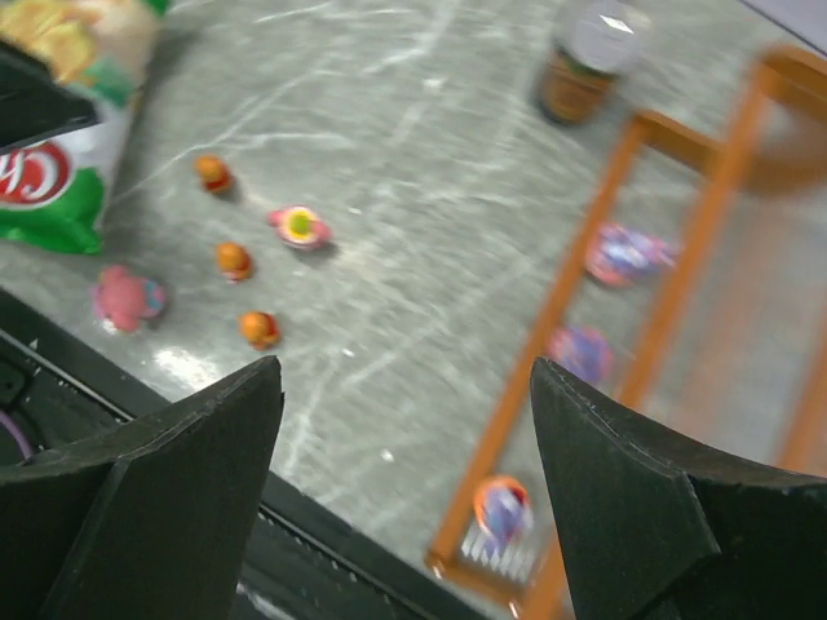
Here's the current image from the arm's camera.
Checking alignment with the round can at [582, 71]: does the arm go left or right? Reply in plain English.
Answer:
The round can at [582, 71] is positioned to the gripper's right.
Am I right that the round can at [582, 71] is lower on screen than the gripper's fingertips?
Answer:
No.
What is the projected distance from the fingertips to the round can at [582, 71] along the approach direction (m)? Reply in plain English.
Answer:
In the gripper's forward direction, the gap from the tips to the round can at [582, 71] measures 0.360 metres.
